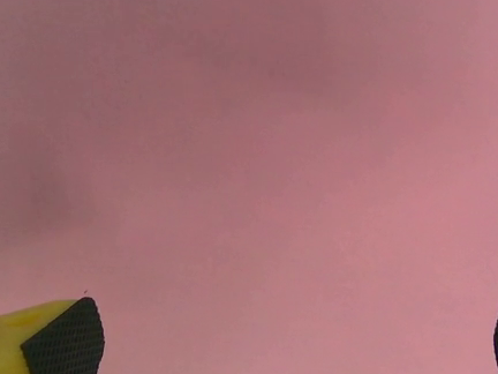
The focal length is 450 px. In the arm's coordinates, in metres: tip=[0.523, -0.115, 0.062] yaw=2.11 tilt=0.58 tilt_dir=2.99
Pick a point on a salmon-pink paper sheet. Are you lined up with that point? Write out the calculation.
Salmon-pink paper sheet: pixel (254, 116)
Going straight down, the gripper lands at: (242, 274)
Gap right in the image ~ 0.003 m
Gap up in the image ~ 0.046 m
Image right, in the arm's axes = (cos(yaw), sin(yaw)) = (cos(2.11), sin(2.11)) = (-0.513, 0.858)
Image up, in the arm's axes = (-sin(yaw), cos(yaw)) = (-0.858, -0.513)
Move = gap right * image right + gap up * image up = 0.003 * (-0.513, 0.858) + 0.046 * (-0.858, -0.513) = (-0.041, -0.021) m
Target = tip + move = (0.523, -0.115) + (-0.041, -0.021) = (0.482, -0.136) m
Distance to move = sqrt((-0.041)**2 + (-0.021)**2) = 0.046 m
Lined up (within 0.02 m)? 0.046 >= 0.02, so no
